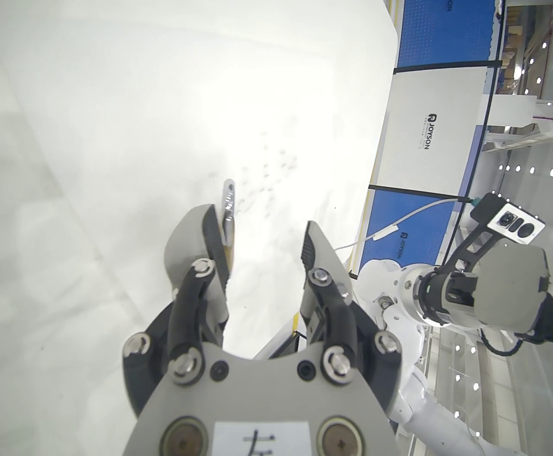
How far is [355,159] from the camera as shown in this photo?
422 millimetres

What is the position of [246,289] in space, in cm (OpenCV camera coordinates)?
(-2.8, 7.6, 25.4)

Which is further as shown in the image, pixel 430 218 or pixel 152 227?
pixel 430 218

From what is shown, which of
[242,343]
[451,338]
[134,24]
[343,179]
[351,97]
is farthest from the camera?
[451,338]

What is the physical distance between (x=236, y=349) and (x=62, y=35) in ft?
1.084

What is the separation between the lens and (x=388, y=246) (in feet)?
9.194

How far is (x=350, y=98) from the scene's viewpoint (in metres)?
0.322

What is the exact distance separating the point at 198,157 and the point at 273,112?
0.313ft

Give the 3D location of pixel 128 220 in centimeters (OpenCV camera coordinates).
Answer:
(-8.7, -0.5, 12.6)

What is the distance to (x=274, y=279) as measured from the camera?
0.303 metres

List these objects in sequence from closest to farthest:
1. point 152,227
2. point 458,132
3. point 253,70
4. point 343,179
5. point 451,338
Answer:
1. point 152,227
2. point 253,70
3. point 343,179
4. point 458,132
5. point 451,338

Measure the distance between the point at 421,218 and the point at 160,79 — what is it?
10.015 ft

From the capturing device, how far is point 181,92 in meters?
0.127

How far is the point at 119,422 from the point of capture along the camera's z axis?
0.163 meters

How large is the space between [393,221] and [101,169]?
311.2 cm

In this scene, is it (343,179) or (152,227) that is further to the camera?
(343,179)

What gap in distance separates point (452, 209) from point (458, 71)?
1.456 metres

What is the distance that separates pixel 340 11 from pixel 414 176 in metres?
2.857

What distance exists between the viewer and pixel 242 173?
0.620ft

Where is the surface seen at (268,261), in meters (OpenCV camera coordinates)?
(0.001, 0.044, 0.275)

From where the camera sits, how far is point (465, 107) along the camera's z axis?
6.546 feet

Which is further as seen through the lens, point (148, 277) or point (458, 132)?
point (458, 132)

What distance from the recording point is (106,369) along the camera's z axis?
142mm
